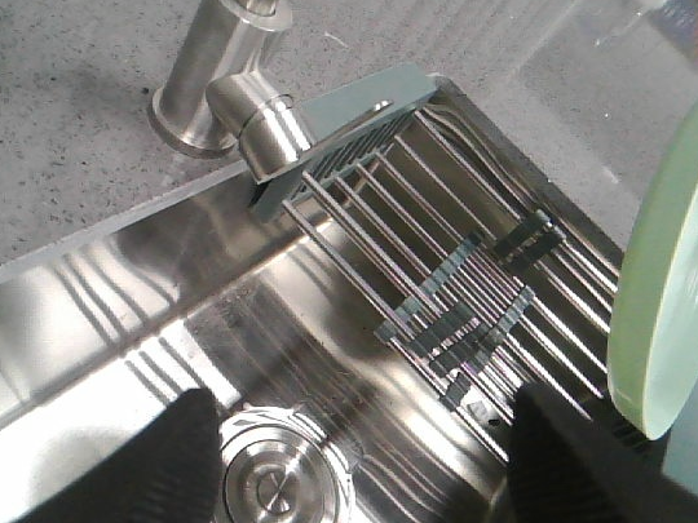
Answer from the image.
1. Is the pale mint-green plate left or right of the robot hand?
right
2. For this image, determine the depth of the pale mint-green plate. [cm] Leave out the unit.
25.0
